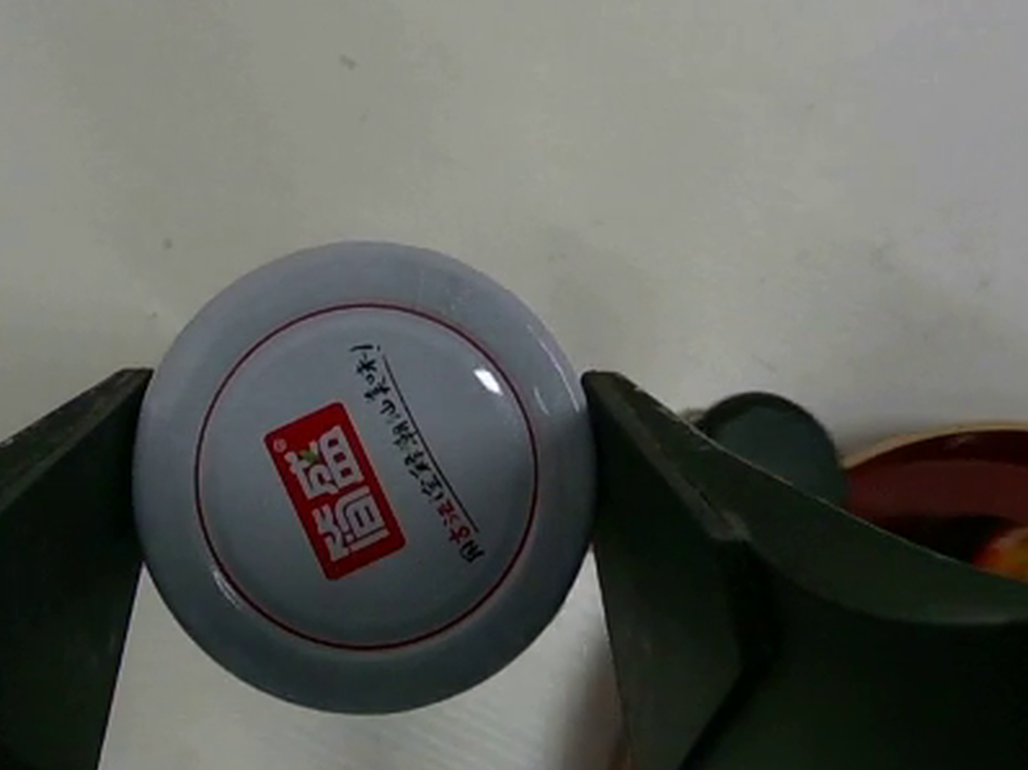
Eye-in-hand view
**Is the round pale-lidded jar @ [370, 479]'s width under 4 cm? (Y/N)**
N

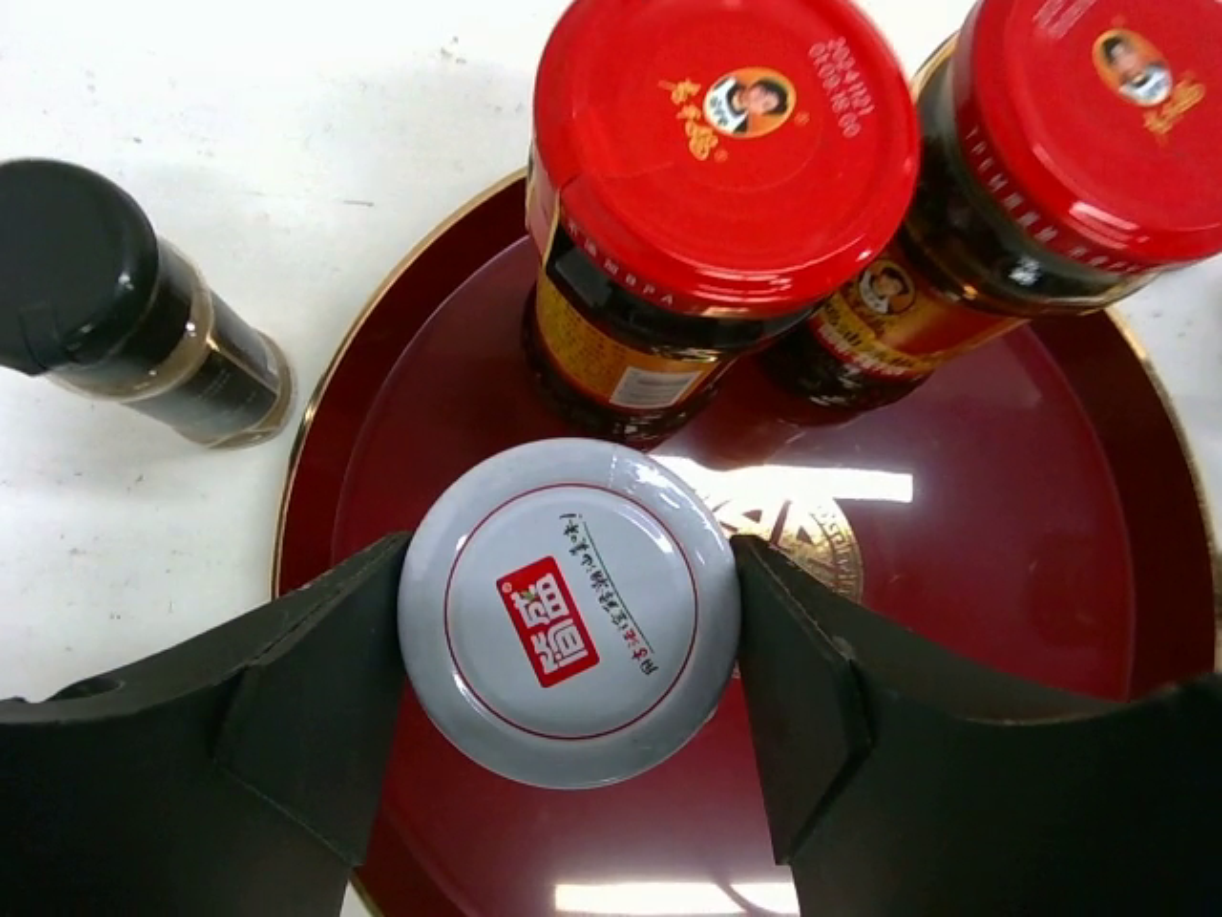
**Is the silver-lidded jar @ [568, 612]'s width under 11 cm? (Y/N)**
Y

